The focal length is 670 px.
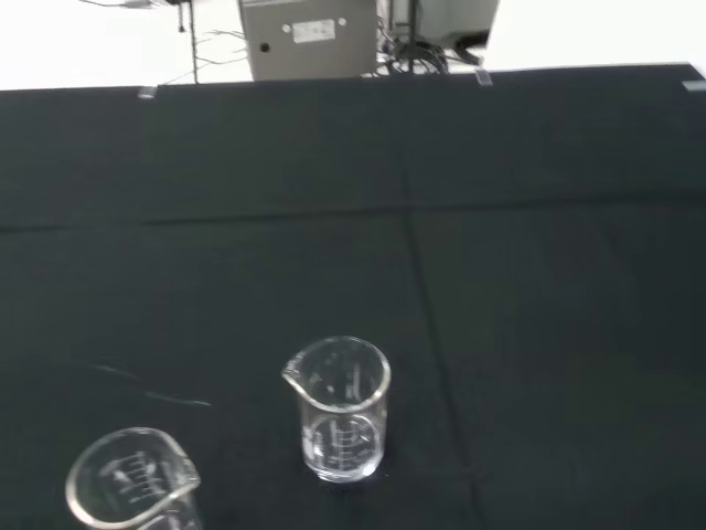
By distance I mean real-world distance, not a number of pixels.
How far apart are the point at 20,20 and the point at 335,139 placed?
292.9 cm

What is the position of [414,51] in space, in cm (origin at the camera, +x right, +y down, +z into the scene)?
(22.0, -81.5, 256.5)

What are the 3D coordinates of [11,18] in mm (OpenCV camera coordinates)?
(-1621, -1169, 3196)

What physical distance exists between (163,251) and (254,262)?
3.89 inches

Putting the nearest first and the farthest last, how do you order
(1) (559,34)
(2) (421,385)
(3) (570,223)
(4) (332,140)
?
(2) (421,385)
(3) (570,223)
(4) (332,140)
(1) (559,34)

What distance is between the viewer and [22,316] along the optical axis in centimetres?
64.8

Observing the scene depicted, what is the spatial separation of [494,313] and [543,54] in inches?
39.94

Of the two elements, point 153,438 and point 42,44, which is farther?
point 42,44

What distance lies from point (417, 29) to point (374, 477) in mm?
2354

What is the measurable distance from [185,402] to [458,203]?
1.267 feet

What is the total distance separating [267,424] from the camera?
1.825 ft

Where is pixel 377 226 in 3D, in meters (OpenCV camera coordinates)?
(0.024, -0.044, 0.752)

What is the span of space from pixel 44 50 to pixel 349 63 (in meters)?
1.408

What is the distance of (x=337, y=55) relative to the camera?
2.452 metres

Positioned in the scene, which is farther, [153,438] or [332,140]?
[332,140]

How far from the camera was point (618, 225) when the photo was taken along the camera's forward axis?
29.65 inches

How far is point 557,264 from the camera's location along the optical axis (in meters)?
0.706

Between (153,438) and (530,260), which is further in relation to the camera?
(530,260)

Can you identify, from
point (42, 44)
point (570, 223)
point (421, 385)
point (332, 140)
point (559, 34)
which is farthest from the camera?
point (42, 44)

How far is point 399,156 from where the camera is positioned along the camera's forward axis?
85.9 centimetres

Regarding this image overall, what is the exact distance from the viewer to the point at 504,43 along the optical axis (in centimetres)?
158.3

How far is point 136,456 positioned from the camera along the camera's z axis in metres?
0.448

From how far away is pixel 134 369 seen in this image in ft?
1.968
